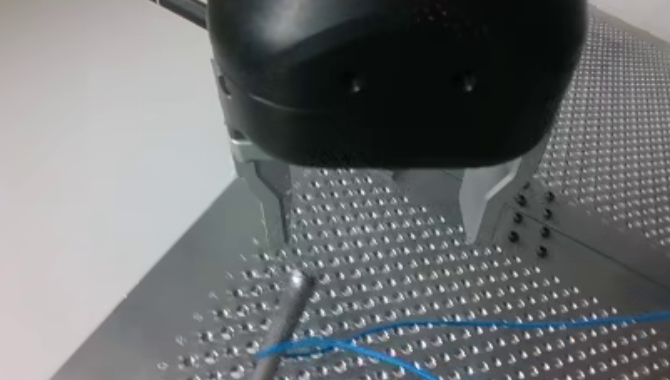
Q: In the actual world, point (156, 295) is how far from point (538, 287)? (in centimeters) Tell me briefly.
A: It comes to 33.3cm.
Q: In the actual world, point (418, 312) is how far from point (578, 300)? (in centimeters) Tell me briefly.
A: It comes to 16.9cm.
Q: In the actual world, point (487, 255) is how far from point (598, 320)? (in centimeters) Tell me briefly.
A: It comes to 11.5cm.
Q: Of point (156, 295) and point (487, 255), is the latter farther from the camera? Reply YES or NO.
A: YES
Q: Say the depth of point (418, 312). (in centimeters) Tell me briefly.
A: Looks like 41.2cm.
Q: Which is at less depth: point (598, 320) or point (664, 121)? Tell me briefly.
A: I'd say point (598, 320).
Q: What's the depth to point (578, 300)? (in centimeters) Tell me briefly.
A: It's about 46.9cm away.
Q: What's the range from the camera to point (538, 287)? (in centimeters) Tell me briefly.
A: Depth: 46.6cm.
